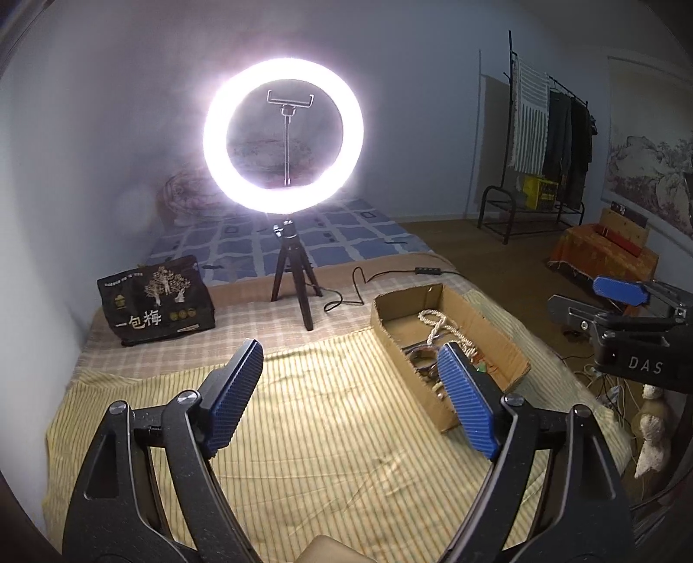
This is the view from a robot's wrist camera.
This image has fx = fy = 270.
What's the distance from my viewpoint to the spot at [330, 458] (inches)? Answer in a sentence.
The spot at [330, 458] appears at a camera distance of 10.8 in.
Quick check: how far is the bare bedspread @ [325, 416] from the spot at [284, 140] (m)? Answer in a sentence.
The spot at [284, 140] lies at a distance from the bare bedspread @ [325, 416] of about 0.417 m.
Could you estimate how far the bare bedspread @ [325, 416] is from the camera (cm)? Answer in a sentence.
Measured from the camera, the bare bedspread @ [325, 416] is 33.1 cm away.
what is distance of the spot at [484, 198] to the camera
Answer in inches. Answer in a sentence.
Looking through the camera, the spot at [484, 198] is about 72.5 in away.
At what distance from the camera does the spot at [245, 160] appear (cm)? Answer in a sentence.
Relative to the camera, the spot at [245, 160] sits at a depth of 36.7 cm.
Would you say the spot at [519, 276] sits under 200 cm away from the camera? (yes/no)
yes
